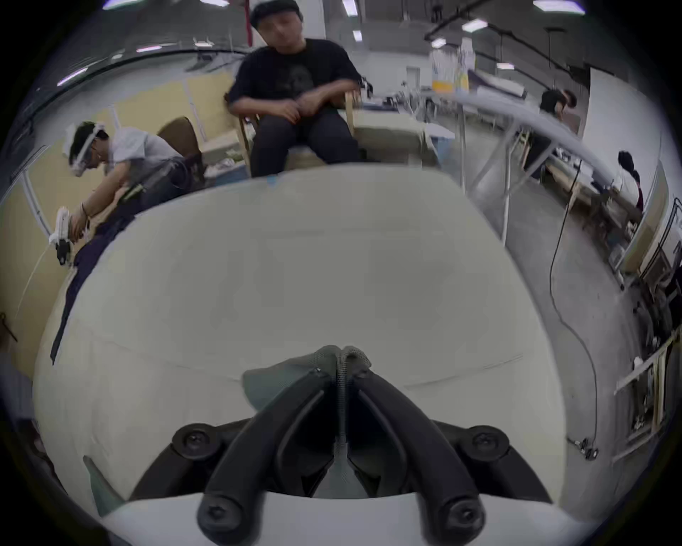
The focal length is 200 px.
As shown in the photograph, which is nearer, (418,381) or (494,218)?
(418,381)

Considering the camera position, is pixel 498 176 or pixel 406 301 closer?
pixel 406 301

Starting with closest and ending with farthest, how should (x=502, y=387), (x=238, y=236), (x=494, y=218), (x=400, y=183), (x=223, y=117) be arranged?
(x=502, y=387)
(x=238, y=236)
(x=400, y=183)
(x=494, y=218)
(x=223, y=117)

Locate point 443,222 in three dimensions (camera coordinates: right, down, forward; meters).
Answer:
(0.192, -0.097, 0.342)

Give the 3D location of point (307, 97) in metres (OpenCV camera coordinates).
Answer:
(-0.136, -0.717, 0.614)

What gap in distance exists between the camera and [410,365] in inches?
7.57

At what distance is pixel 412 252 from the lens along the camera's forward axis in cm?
29.6

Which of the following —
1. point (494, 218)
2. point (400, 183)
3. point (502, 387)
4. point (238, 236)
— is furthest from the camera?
point (494, 218)

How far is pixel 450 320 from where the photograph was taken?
22.1cm

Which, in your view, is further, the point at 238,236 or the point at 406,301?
the point at 238,236

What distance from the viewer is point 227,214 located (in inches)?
16.27

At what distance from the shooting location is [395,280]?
0.266m

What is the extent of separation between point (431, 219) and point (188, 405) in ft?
1.555

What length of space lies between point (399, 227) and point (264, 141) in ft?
2.230

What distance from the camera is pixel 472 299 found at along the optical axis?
9.30 inches

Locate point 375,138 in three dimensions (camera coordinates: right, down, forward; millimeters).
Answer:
(207, -805, 1018)

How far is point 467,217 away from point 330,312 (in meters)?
0.335

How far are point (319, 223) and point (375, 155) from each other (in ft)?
3.412

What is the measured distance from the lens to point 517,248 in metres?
1.030

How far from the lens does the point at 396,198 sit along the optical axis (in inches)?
15.68

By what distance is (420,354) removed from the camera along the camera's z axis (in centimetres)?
19.9

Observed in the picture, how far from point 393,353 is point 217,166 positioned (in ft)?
5.415

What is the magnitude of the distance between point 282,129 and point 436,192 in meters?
0.628
